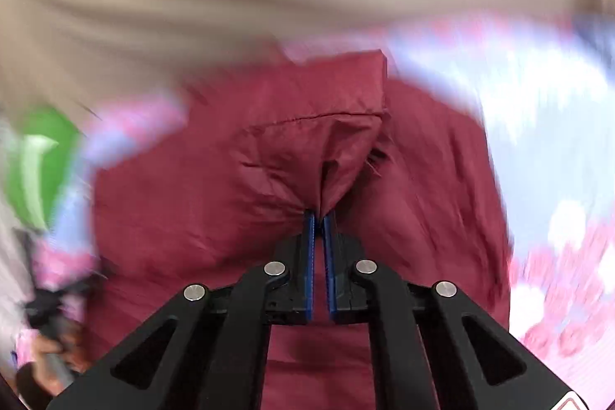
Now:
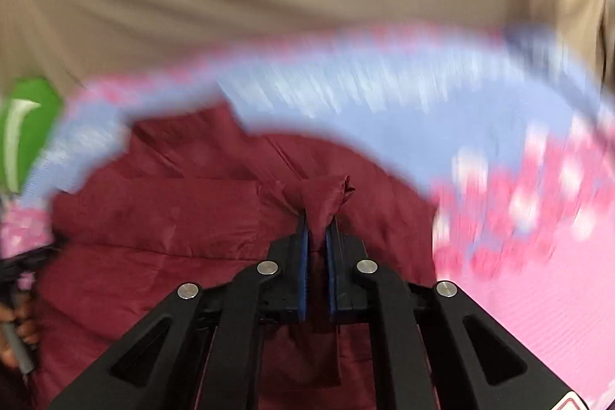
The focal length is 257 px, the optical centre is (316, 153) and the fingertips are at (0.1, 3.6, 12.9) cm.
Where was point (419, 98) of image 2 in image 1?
[503, 124]
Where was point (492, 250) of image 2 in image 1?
[580, 322]
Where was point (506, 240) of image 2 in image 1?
[593, 306]
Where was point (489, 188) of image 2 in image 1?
[583, 248]
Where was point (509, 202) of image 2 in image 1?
[601, 262]
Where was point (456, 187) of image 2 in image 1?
[554, 251]
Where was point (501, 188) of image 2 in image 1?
[594, 246]
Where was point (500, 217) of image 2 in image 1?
[591, 281]
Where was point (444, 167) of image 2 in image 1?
[545, 227]
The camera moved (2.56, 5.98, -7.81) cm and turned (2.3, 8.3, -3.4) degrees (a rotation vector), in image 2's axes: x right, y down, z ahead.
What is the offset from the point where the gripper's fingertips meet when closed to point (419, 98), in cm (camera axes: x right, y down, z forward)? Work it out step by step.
In image 1: (503, 124)
Lens distortion: large, but it has little effect on this depth
Corrected for the turn = (503, 124) rotated by (-2.3, -8.3, 3.4) degrees = (452, 146)
Parallax in y = 146 − 98 = 48 px
Pixels from centre = 146 − 153 = -7 px
Depth = (focal length × move down − pixels from centre × move ahead) / parallax = (257 × 5.98 − (-7) × (-7.81)) / 48 = (1536.86 − 54.67) / 48 = 1482.19 / 48 = 30.9 cm
Right of the camera ≈ 13.4 cm
Down from the camera ≈ -7.0 cm
Offset = (right, down, depth) − fingertips = (13.4, -7.0, 30.9) − (0.1, 3.6, 12.9) = (13.3, -10.6, 18.0) cm
Between the fingers? no
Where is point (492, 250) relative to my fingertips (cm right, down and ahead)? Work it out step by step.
In image 1: (580, 322)
Lens distortion: too large to triangulate
Depth ≈ 17.8 cm
Right of the camera ≈ 15.9 cm
Down from the camera ≈ 8.7 cm
Offset = (right, down, depth) − fingertips = (15.9, 8.7, 17.8) − (0.1, 3.6, 12.9) = (15.8, 5.1, 4.9) cm
Between the fingers? no
